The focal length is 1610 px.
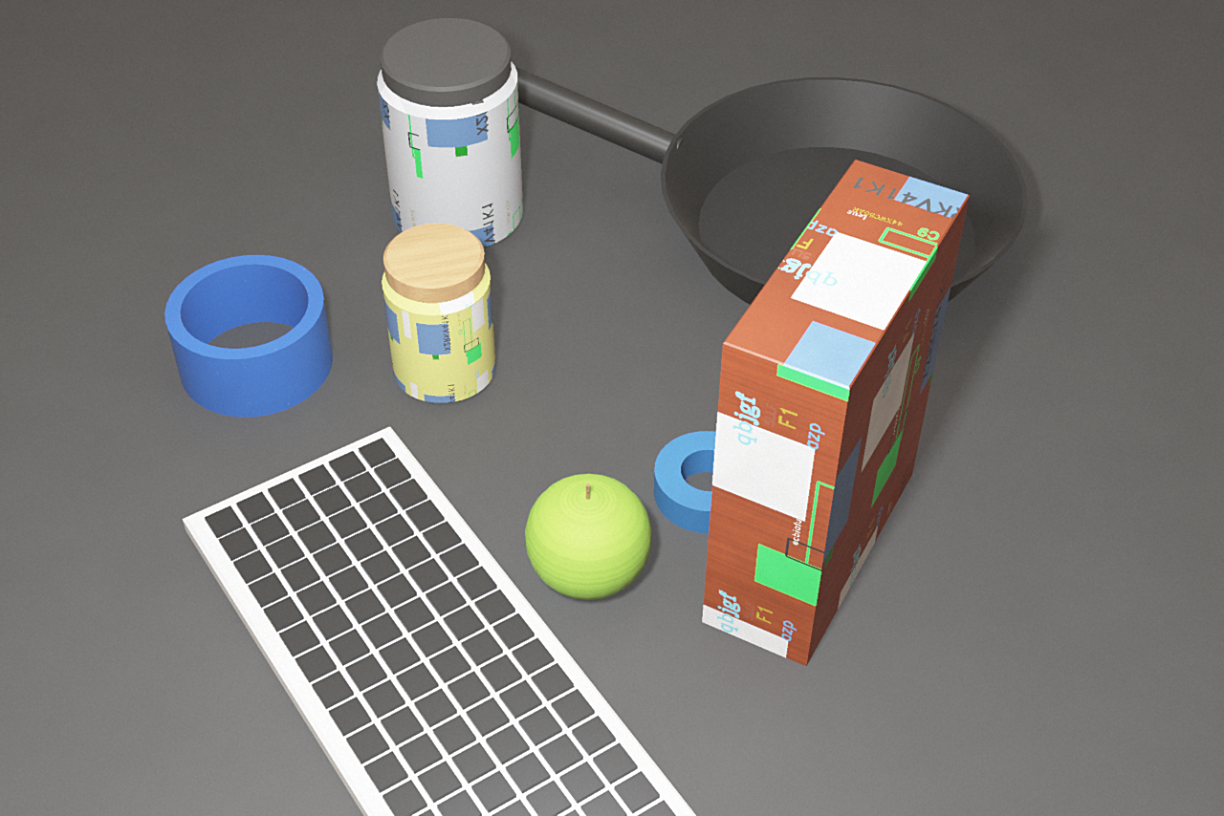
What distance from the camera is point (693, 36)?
4.139 ft

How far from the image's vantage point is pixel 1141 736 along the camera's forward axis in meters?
0.81

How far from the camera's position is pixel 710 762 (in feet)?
2.63

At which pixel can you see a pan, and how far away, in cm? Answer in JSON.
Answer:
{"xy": [797, 158], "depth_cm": 114.5}

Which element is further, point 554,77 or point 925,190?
point 554,77

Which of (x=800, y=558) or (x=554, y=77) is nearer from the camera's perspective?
(x=800, y=558)

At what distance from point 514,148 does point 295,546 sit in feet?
1.03

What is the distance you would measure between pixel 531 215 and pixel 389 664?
0.39 metres

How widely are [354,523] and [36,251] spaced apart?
0.35m

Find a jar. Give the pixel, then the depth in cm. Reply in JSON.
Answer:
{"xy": [451, 128], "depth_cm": 99.7}

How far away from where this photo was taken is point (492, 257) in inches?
42.23

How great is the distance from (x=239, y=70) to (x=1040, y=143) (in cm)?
60.1

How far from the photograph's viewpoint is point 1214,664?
844mm

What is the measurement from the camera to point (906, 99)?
1.13 metres

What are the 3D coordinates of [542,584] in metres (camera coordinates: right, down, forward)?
(-0.038, 0.096, 0.879)

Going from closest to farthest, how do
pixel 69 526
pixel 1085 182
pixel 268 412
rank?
pixel 69 526
pixel 268 412
pixel 1085 182

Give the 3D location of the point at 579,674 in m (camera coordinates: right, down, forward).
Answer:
(-0.016, 0.136, 0.821)

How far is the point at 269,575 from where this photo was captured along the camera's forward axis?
33.89 inches

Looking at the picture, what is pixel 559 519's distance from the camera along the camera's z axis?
2.741 feet
